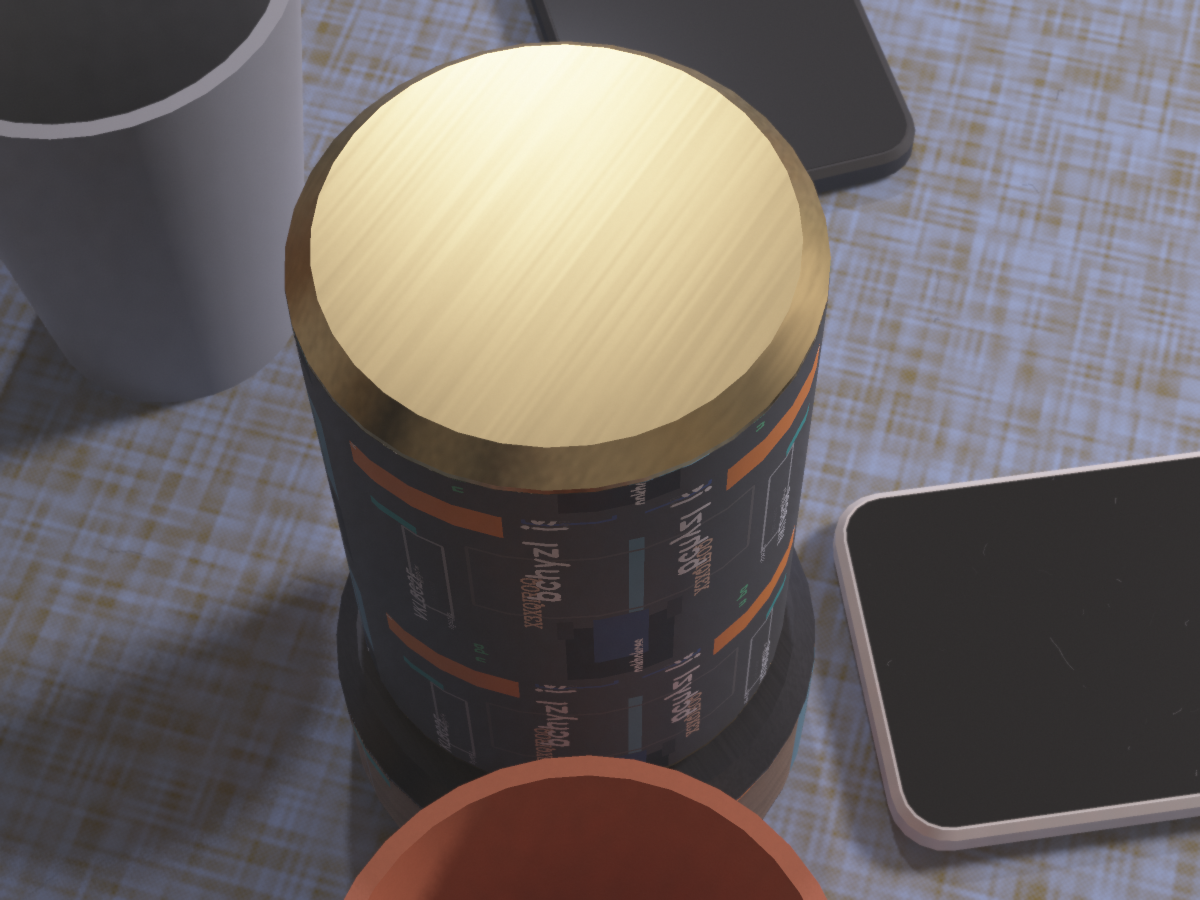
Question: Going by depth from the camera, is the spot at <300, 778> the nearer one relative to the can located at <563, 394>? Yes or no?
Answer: no

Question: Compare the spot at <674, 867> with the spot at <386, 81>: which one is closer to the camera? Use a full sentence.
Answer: Between the spot at <386, 81> and the spot at <674, 867>, the nearer to the camera turns out to be the spot at <674, 867>.

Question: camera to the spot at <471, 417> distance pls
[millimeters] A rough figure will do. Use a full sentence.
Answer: The depth of the spot at <471, 417> is 283 millimeters.

